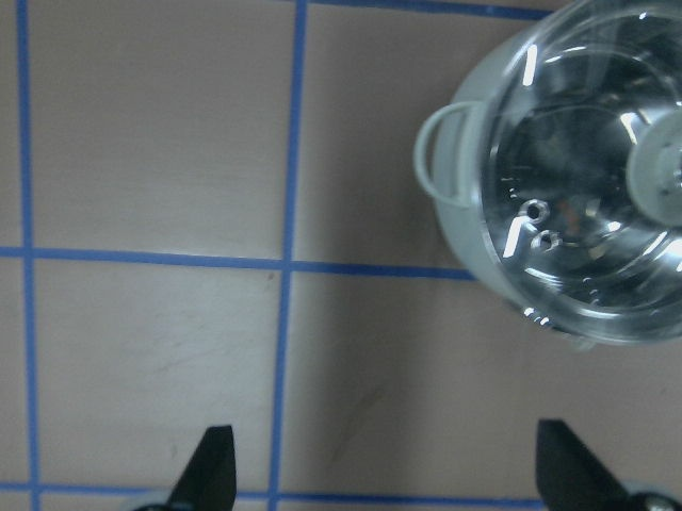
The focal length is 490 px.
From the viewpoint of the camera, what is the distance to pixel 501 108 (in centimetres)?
32.7

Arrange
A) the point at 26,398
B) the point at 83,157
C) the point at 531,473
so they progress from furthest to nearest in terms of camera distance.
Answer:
the point at 531,473
the point at 26,398
the point at 83,157

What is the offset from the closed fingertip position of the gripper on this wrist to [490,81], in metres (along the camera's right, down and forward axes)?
(0.087, -0.176, 0.174)

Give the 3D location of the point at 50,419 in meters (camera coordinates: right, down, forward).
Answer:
(-0.291, 0.163, 0.484)

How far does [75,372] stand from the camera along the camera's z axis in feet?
1.565

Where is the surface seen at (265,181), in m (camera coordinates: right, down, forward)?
(-0.073, -0.067, 0.453)

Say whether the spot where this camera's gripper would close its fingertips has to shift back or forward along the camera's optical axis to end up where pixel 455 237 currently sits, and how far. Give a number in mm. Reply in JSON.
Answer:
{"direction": "forward", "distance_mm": 241}

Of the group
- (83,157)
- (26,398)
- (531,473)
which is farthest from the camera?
(531,473)

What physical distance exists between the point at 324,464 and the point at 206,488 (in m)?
0.417

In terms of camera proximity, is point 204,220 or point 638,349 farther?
point 638,349

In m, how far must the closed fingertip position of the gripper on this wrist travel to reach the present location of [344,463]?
0.376

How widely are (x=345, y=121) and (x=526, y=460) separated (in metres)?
0.388

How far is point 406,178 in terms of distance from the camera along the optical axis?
0.458 metres

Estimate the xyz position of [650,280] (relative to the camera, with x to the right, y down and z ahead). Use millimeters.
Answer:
(237, 20, 382)

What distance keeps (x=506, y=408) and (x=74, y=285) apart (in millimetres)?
439

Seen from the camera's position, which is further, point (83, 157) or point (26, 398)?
point (26, 398)

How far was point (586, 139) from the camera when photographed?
409 millimetres

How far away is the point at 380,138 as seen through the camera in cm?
45.1

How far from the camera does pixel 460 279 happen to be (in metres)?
0.475

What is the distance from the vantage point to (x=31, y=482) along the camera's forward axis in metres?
0.494

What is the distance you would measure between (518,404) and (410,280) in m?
0.171

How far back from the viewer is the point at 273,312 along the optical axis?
1.556 feet

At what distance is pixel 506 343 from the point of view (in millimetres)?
487

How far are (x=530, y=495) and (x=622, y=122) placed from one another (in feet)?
1.249

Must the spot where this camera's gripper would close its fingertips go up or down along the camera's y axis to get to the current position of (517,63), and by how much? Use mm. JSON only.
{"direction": "up", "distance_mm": 184}

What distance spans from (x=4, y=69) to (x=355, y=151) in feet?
1.036
